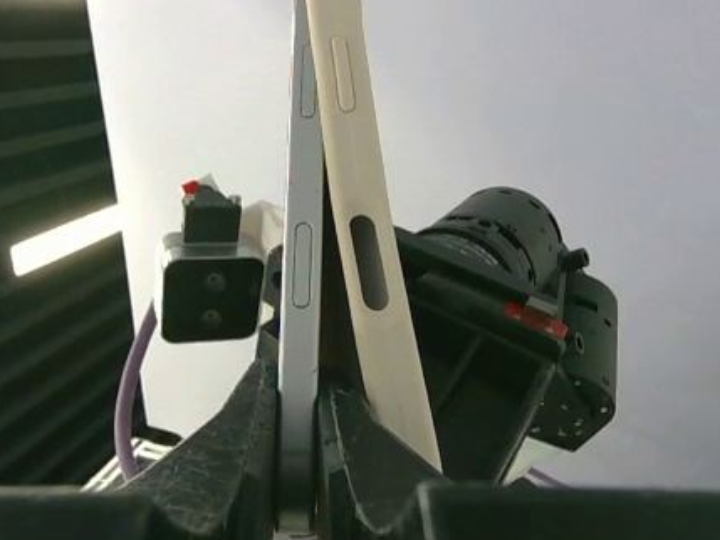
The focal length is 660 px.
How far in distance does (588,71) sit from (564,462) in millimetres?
451

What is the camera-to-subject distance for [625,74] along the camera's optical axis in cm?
64.4

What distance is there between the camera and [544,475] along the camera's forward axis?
79.6 centimetres

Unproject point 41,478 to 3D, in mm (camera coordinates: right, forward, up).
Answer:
(-1132, 2239, -742)

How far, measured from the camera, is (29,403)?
2.187 metres

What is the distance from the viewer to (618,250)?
0.704 m

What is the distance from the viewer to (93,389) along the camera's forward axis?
249.4 cm

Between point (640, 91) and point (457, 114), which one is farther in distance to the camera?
point (457, 114)

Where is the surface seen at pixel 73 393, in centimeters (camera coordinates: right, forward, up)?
(-107.8, 239.2, -46.3)

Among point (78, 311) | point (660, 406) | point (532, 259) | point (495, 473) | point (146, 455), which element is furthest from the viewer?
point (78, 311)

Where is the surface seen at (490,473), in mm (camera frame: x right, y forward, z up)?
(35, 178, -55)

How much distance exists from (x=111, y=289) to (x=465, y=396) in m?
2.606

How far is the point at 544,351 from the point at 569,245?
54.3 cm

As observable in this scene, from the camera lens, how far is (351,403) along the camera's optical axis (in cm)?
11.0

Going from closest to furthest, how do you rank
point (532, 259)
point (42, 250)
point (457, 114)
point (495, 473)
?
point (495, 473) < point (532, 259) < point (457, 114) < point (42, 250)

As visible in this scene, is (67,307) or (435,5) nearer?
(435,5)

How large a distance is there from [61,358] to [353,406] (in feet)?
8.190

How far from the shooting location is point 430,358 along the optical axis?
0.691ft

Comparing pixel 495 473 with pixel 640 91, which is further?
pixel 640 91

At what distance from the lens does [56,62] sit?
226.4cm

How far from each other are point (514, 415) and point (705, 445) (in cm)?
67.5

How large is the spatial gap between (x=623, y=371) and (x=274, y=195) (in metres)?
0.444

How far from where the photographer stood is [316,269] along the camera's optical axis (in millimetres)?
124
